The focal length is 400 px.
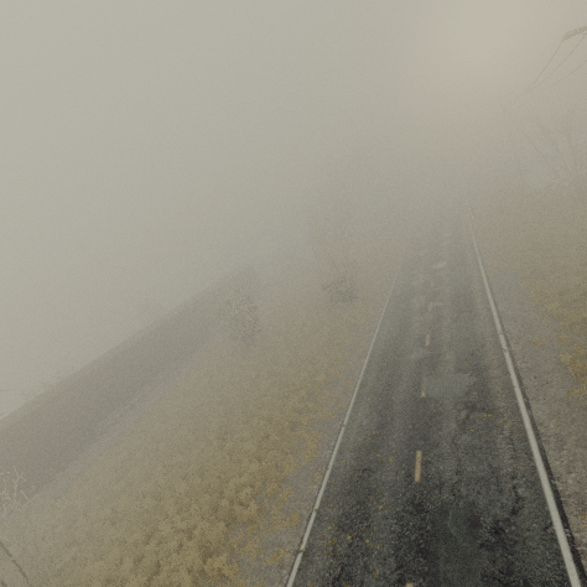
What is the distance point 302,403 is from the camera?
72.7 feet

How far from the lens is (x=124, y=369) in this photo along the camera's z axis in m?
32.1

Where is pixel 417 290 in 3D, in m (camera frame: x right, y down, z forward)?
(9.78, -0.20, 32.16)

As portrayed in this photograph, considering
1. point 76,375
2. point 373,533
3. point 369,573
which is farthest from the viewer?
point 76,375

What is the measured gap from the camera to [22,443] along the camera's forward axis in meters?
23.7

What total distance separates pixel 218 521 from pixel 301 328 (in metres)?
20.4

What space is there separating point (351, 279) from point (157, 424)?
22150mm

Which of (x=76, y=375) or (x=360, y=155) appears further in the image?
(x=360, y=155)

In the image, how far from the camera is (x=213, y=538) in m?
14.7

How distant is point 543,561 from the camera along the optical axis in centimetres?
985

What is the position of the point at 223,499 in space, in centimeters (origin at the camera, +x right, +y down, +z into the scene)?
(-312, 909, 1716)

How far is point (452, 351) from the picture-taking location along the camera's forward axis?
2092 centimetres

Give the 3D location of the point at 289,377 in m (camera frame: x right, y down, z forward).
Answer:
(-0.36, 5.51, 25.94)

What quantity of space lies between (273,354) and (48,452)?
16924mm

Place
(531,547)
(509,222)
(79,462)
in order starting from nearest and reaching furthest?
(531,547)
(79,462)
(509,222)

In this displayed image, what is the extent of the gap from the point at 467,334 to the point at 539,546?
1287 centimetres

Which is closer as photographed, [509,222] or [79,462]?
[79,462]

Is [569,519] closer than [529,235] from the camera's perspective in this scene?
Yes

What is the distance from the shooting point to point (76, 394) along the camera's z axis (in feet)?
91.0
